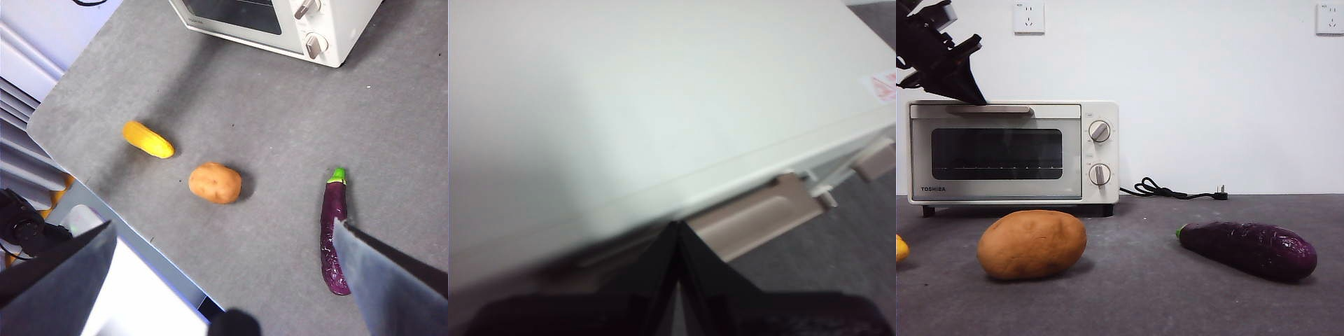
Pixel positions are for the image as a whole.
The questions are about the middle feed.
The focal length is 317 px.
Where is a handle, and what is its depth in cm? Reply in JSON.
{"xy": [756, 217], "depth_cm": 14.9}
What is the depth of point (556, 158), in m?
0.13
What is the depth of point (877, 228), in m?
0.41
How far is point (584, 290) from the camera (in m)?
0.12
